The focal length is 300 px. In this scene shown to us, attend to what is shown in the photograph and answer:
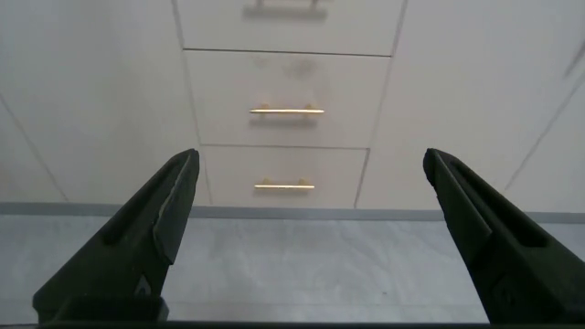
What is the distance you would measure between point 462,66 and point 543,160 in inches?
14.64

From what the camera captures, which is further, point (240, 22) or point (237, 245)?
point (237, 245)

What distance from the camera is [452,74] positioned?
0.581 meters

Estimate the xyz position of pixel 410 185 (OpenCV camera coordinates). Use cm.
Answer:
(30.6, 5.3, 76.5)

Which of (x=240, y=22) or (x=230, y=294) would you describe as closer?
(x=240, y=22)

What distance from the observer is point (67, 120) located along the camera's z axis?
64.0cm

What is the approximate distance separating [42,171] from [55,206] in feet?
0.688

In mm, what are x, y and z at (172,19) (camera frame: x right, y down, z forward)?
(-209, -253, 518)

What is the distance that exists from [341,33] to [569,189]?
0.758m

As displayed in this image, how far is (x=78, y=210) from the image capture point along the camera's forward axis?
89.7cm

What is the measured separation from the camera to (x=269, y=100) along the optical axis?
61.4 centimetres

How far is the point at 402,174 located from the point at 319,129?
252mm

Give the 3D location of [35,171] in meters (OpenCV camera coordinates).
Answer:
(-0.634, 0.017, 0.731)

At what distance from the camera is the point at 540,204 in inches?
32.37

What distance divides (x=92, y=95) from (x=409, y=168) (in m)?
0.722

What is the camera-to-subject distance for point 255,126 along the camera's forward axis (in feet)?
2.143

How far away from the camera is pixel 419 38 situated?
1.768ft

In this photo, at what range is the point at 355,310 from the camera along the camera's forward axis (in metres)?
0.713

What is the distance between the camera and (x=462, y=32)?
0.531m

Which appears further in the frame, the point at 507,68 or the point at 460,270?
the point at 460,270

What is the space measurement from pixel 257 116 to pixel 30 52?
43.3cm
